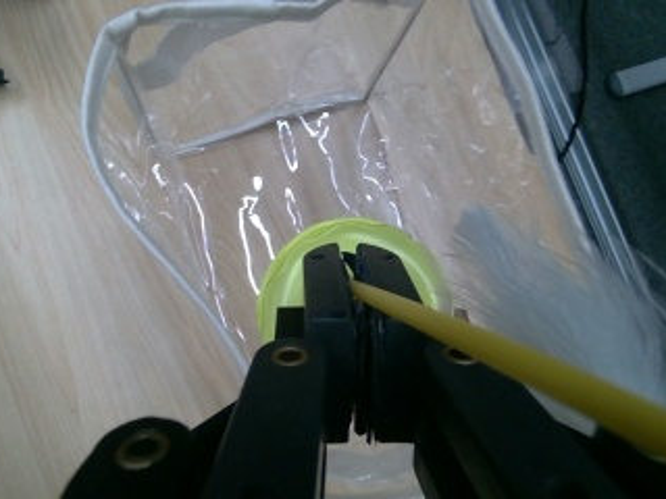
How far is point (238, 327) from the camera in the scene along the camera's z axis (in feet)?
1.266

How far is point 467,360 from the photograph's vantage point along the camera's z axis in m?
0.072

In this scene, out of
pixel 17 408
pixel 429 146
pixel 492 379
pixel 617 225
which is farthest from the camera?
pixel 617 225

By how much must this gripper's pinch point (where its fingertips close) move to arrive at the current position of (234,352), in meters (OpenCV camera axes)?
(-0.088, 0.080, 0.271)

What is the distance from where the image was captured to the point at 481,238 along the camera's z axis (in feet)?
1.456

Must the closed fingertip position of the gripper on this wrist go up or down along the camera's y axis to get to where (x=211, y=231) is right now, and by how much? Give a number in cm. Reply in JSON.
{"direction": "up", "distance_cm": 2.4}

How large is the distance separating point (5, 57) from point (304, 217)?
0.289 meters

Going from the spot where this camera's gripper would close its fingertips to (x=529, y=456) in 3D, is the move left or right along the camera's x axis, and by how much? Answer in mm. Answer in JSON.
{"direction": "right", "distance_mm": 19}

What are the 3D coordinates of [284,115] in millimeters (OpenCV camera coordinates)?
(-45, -123, 412)

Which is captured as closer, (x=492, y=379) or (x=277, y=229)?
(x=492, y=379)

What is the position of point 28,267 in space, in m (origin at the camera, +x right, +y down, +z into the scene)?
(-0.250, 0.015, 0.355)

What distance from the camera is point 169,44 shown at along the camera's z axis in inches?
15.58

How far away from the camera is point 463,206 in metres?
0.442

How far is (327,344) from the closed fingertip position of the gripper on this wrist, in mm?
33

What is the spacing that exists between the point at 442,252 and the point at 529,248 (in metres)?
0.092

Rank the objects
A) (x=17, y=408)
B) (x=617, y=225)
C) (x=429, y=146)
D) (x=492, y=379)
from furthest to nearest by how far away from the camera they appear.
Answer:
(x=617, y=225)
(x=429, y=146)
(x=17, y=408)
(x=492, y=379)

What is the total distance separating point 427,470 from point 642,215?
1.446 metres

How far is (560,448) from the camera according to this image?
0.053m

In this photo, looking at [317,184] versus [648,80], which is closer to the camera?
[317,184]

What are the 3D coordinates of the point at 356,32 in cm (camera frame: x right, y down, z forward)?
(2.2, -20.8, 43.3)

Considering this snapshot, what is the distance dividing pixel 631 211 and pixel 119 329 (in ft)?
4.371

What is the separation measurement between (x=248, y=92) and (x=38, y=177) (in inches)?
7.61

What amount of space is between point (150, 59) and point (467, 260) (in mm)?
344

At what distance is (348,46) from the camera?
43.0cm

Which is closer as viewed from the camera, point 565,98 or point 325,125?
point 325,125

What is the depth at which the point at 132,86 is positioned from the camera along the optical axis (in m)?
0.386

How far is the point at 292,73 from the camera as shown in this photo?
0.416m
